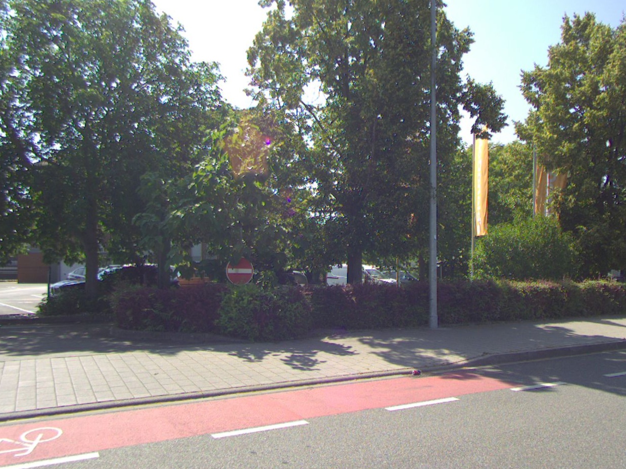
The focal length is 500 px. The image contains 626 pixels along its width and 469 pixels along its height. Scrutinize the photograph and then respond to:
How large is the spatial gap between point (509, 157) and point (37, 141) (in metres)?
18.3

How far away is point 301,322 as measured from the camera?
10.3m

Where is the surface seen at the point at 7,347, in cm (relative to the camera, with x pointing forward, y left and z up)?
(830, 515, -183)

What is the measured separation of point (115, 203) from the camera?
16411mm

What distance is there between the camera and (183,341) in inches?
357

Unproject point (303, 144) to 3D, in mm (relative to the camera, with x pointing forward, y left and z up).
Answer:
(13070, 249, 2236)

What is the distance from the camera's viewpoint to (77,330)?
1089cm

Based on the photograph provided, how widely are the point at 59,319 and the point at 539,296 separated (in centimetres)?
1376

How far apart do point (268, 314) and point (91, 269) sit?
964 centimetres

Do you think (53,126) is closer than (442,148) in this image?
No

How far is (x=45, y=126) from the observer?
53.8ft

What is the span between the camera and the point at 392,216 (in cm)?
1149

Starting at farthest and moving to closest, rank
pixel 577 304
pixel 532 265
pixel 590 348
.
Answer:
pixel 532 265, pixel 577 304, pixel 590 348

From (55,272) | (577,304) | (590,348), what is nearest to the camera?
(590,348)

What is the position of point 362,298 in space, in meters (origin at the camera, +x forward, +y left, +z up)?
(10.62, -1.05, -1.32)

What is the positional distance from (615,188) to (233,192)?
56.3 ft

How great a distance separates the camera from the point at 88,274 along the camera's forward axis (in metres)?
16.5

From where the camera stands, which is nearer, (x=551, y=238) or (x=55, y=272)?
(x=551, y=238)

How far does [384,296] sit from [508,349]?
3037mm

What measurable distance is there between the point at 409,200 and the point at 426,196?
425 millimetres

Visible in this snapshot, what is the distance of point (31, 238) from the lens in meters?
16.4

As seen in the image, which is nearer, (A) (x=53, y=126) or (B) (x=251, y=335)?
(B) (x=251, y=335)

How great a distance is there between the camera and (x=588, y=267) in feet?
62.7
